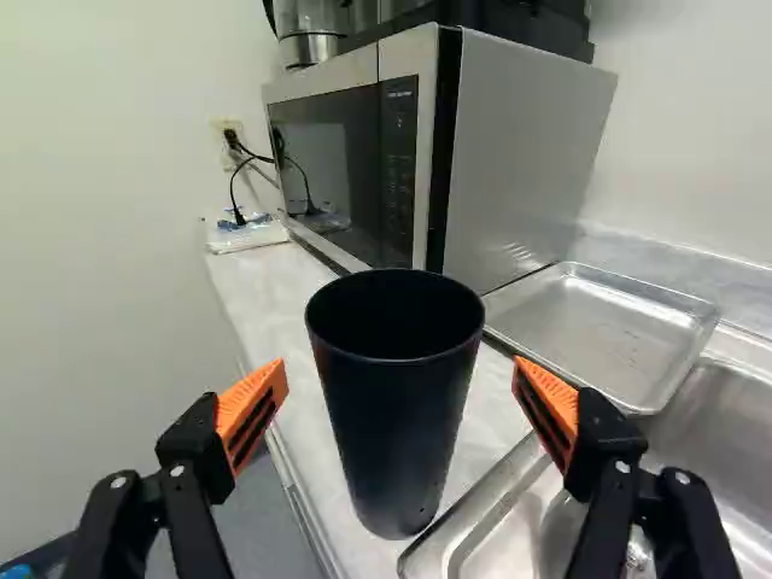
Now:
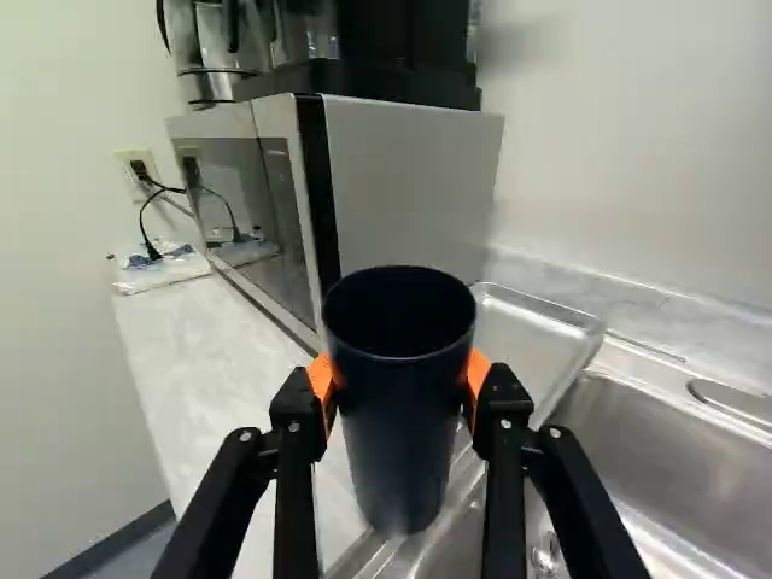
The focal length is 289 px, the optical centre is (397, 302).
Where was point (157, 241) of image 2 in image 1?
[242, 209]
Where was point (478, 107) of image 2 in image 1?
[591, 63]
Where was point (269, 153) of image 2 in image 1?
[390, 97]
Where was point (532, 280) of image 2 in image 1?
[628, 260]
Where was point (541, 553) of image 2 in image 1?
[631, 545]
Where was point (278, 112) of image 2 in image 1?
[411, 47]
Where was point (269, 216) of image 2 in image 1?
[373, 170]
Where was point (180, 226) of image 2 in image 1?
[261, 196]
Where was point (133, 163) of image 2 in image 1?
[226, 131]
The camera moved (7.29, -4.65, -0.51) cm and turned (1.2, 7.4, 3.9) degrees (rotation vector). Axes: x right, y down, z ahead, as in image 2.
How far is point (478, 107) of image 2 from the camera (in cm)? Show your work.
Match in image 1: (591, 63)
Lens distortion: too large to triangulate
Depth by eye: about 45.4 cm
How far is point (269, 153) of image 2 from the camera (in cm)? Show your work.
Match in image 1: (390, 97)
Lens distortion: small
With the camera's turn undone = (390, 97) rotated by (-1.2, -7.4, -3.9) degrees = (339, 105)
Parallax in x = 339 - 269 = 70 px
Pixels from centre = 339 - 397 = -58 px
Depth = (focal length * move right - pixels from centre * move ahead) / parallax = (289 * 7.29 - (-58) * (-0.51)) / 70 = (2106.81 - 29.58) / 70 = 2077.23 / 70 = 29.7 cm
